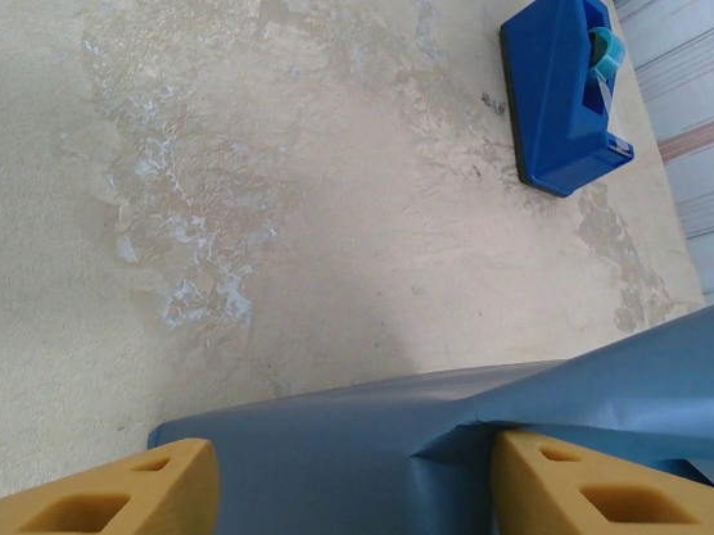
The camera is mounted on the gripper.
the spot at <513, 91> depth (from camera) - 42cm
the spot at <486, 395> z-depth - 9cm
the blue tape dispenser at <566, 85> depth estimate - 38cm
